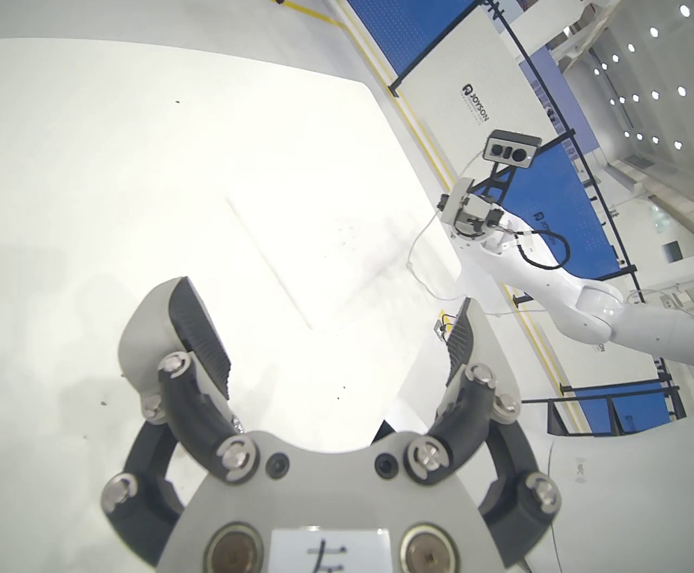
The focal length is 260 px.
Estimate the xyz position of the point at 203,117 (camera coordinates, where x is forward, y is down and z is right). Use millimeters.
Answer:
(319, -215, -170)

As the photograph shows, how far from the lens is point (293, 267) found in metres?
0.352

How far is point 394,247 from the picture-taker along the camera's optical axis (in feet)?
1.768

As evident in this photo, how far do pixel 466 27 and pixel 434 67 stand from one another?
0.376m

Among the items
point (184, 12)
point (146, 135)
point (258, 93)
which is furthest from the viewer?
point (184, 12)

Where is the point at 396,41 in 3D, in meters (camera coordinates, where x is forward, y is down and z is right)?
(2.313, -2.305, 0.556)

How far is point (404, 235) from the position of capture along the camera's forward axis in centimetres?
58.2

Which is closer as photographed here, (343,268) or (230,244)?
(230,244)

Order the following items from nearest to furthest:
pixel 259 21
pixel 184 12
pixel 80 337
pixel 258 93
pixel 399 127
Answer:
pixel 80 337 < pixel 258 93 < pixel 184 12 < pixel 259 21 < pixel 399 127

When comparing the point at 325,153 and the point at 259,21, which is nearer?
the point at 325,153

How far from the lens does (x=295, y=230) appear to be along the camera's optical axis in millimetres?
371

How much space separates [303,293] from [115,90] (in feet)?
1.001

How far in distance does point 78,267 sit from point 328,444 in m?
0.315

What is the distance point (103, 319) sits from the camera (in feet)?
0.675

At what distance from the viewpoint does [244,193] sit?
0.329m

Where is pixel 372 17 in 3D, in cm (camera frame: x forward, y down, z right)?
(227.7, -253.1, 33.1)

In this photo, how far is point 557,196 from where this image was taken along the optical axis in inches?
95.04

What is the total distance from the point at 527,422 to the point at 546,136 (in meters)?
2.595

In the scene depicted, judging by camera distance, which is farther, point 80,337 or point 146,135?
point 146,135

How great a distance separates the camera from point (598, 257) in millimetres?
2501

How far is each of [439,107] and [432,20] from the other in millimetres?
700

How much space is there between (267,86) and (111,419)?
497 mm

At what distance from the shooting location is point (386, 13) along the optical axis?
7.286 feet
